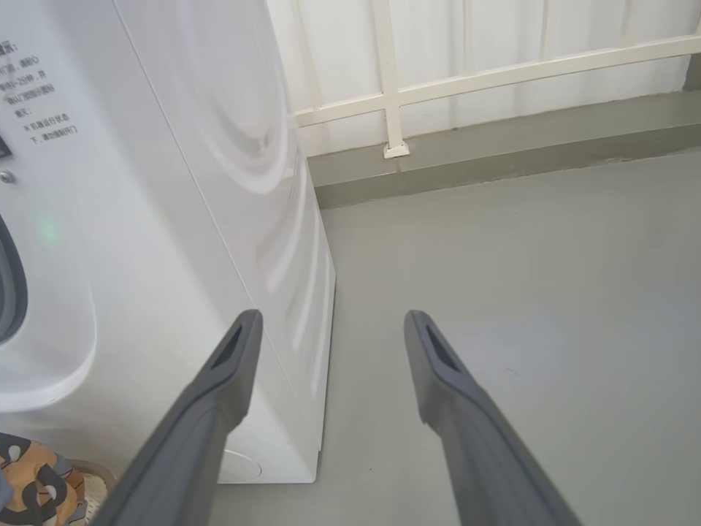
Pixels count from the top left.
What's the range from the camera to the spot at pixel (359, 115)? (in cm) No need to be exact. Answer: Around 102 cm.
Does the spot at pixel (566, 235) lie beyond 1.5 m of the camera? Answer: No.
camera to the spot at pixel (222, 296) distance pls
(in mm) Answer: Around 256 mm.
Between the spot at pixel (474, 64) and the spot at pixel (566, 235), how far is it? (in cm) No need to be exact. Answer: Around 50 cm.
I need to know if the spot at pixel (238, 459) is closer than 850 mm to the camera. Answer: Yes.
